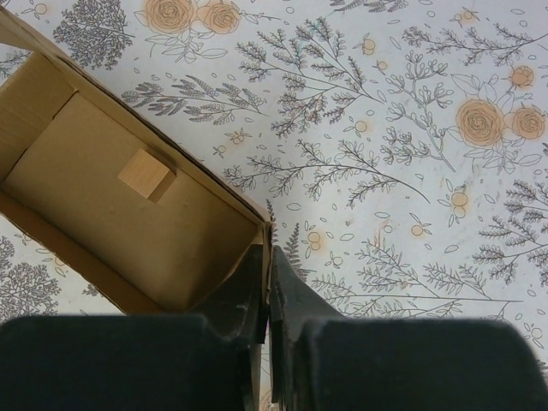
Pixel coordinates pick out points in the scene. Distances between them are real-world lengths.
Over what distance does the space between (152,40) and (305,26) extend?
12.1 cm

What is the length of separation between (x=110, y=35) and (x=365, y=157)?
21.9 centimetres

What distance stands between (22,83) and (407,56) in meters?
0.277

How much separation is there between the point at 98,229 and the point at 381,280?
20.6cm

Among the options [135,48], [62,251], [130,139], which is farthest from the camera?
[135,48]

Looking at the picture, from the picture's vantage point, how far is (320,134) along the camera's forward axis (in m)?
0.285

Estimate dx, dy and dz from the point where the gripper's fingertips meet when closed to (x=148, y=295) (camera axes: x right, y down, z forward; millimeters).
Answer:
(-84, 43, 106)

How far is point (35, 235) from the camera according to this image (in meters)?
0.231

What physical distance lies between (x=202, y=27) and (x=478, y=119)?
0.231m

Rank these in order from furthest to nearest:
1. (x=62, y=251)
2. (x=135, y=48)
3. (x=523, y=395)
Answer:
(x=135, y=48) > (x=62, y=251) > (x=523, y=395)

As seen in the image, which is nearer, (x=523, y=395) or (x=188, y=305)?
(x=523, y=395)

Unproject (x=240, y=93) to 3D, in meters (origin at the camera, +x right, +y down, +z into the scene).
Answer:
(-0.026, -0.086, 0.285)

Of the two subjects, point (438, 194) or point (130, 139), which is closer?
point (130, 139)

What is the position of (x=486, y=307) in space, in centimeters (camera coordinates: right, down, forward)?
(15.8, 7.6, 27.5)

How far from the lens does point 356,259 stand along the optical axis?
10.76 inches

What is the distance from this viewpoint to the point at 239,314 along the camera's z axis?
0.261ft

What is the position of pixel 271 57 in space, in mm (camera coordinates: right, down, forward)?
(-3, -116, 291)

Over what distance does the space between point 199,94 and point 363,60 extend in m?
0.133

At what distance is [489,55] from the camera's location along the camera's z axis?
1.003 ft

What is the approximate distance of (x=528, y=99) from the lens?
302 mm

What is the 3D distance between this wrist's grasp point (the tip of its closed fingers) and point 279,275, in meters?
0.041

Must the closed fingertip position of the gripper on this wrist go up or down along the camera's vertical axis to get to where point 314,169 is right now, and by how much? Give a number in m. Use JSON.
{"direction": "up", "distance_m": 0.047}

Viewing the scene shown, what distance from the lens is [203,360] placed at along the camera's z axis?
0.116 feet

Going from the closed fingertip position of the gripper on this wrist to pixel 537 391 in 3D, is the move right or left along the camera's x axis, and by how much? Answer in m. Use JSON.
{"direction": "right", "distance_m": 0.025}

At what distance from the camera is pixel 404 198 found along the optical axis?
28.3cm

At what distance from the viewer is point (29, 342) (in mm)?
32

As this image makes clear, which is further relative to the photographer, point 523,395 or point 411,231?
point 411,231
